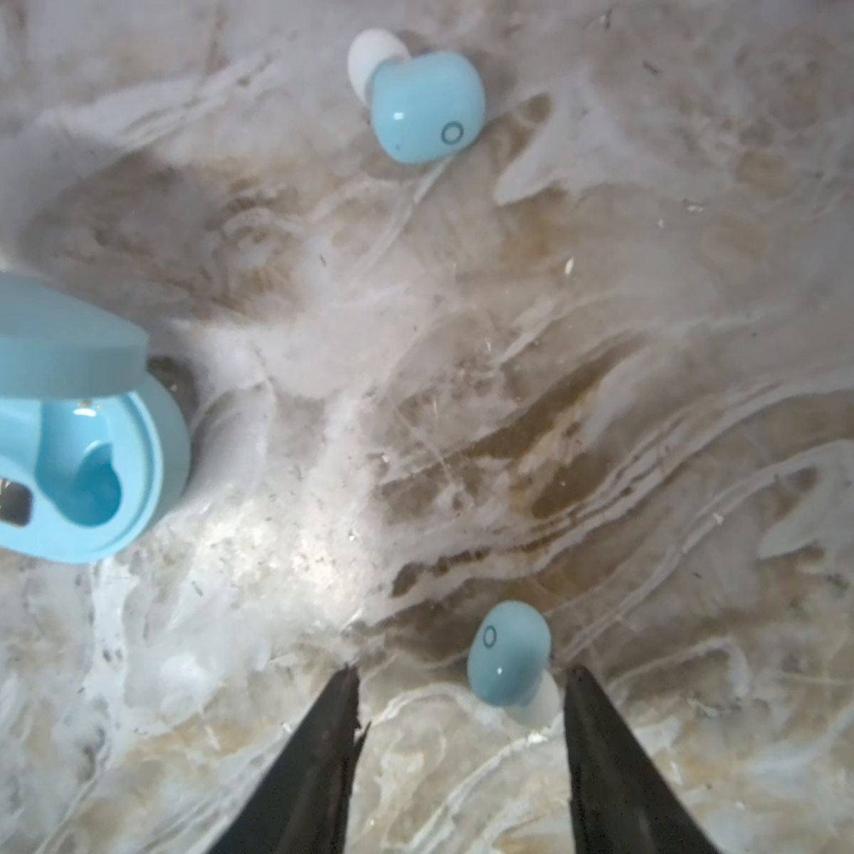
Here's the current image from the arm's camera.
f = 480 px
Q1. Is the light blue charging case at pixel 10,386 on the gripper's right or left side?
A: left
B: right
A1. A

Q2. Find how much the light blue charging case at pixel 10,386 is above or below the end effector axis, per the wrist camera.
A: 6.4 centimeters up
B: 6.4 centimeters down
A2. A

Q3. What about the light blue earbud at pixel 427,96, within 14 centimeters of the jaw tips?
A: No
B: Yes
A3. B

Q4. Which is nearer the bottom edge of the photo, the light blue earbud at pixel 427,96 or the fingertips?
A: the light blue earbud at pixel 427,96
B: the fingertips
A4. B

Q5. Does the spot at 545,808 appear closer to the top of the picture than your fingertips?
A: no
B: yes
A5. A

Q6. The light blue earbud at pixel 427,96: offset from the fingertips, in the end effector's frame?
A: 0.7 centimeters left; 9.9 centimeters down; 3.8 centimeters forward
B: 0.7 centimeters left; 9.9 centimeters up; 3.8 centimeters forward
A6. B

